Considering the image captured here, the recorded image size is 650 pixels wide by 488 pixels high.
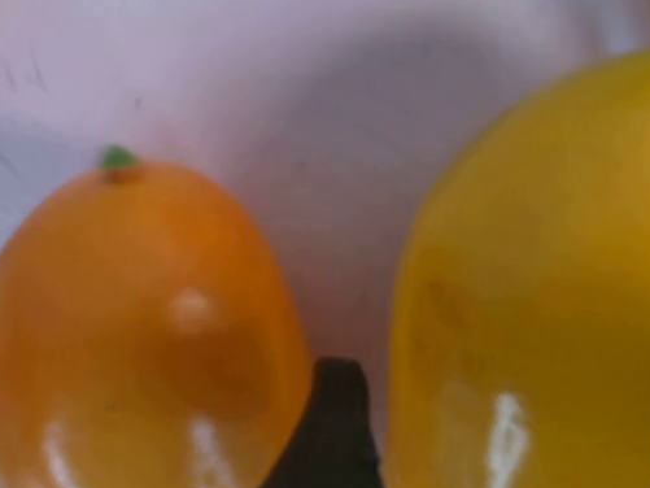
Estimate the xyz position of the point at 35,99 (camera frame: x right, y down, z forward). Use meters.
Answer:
(-0.064, -0.032, 0.171)

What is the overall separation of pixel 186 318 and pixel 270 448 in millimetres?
29

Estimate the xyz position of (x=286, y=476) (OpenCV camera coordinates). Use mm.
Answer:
(-4, 23, 77)

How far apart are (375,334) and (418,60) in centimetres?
6.4

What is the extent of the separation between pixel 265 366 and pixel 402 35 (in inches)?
2.73

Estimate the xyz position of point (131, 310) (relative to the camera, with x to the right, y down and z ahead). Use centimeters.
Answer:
(-3.3, 1.1, 13.1)

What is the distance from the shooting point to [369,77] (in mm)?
159

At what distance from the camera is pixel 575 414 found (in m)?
0.107

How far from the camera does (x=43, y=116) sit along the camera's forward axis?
0.173 m

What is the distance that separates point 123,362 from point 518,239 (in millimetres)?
67

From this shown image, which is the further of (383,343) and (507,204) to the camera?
(383,343)

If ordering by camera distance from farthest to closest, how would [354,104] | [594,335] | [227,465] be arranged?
1. [354,104]
2. [227,465]
3. [594,335]

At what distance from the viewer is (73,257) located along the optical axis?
0.134 metres

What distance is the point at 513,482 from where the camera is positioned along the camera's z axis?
11.2cm

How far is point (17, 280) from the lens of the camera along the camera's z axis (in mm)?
138

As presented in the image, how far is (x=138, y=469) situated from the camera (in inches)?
5.25

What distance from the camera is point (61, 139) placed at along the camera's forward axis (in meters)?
0.174

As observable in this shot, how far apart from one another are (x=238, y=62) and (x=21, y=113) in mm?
52

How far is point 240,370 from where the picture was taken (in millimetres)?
136

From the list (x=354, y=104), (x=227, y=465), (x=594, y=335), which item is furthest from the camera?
(x=354, y=104)

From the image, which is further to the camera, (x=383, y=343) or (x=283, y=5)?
(x=383, y=343)

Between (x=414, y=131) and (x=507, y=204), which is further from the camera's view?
(x=414, y=131)

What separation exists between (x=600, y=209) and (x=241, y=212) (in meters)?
0.078
